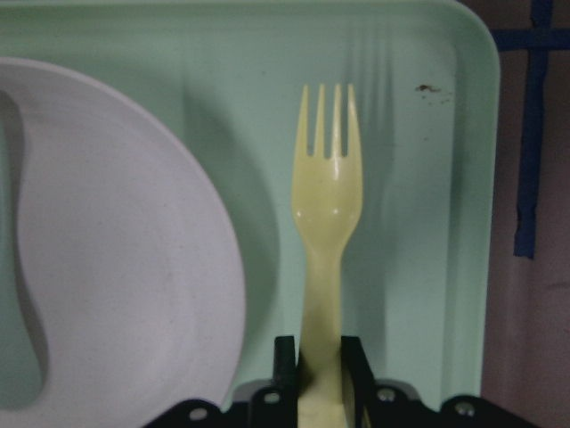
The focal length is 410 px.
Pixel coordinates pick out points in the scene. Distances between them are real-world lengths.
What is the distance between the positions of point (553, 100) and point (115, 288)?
232 mm

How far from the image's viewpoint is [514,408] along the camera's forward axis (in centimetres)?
21.8

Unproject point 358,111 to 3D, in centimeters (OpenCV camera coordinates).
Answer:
(3.4, -4.9, 19.8)

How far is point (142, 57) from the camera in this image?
0.192 m

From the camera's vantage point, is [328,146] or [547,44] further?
[547,44]

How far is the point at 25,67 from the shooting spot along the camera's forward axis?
6.70 inches

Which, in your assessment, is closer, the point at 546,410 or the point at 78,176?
the point at 78,176

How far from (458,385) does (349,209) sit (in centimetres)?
12.0

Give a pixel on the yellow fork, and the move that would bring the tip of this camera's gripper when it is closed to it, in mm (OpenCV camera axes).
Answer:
(328, 192), offset (5, -67, 9)

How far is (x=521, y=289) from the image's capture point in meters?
0.211

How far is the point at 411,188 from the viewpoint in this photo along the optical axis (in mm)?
202

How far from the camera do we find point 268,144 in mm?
198

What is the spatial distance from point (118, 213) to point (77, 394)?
0.312 ft

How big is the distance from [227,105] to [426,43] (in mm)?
98

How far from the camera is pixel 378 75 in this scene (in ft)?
0.643

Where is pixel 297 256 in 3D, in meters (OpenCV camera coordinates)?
(0.005, 0.021, 0.205)

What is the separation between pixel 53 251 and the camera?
198 millimetres

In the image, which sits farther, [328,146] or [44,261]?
[44,261]
